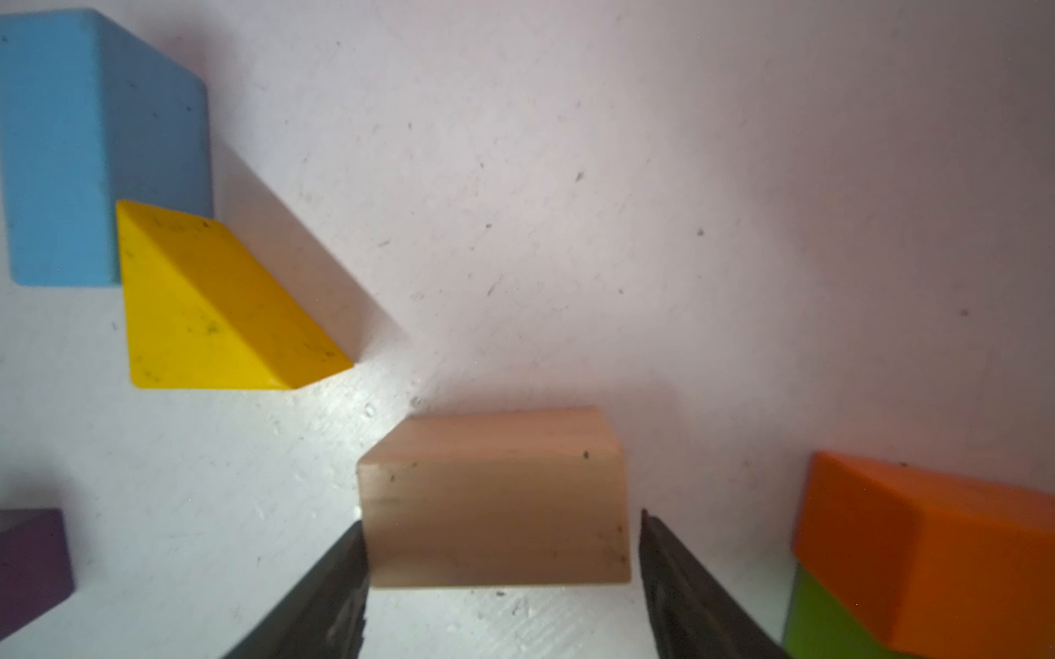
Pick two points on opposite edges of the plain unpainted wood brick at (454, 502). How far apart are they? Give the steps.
Physical span ~ 5.7 cm
Opposite edges: (362, 507), (625, 494)
Span in pixels = sqrt((625 - 362)**2 + (507 - 494)**2) = 263 px
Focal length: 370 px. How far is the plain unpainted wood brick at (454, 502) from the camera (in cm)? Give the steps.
Depth = focal length * physical span / span in pixels = 370 * 5.7 / 263 = 8.0 cm
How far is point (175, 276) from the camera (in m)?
0.09
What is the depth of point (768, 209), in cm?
10.2
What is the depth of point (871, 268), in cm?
10.2
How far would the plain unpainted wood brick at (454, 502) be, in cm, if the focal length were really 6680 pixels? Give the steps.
Depth = focal length * physical span / span in pixels = 6680 * 5.7 / 263 = 144.8 cm
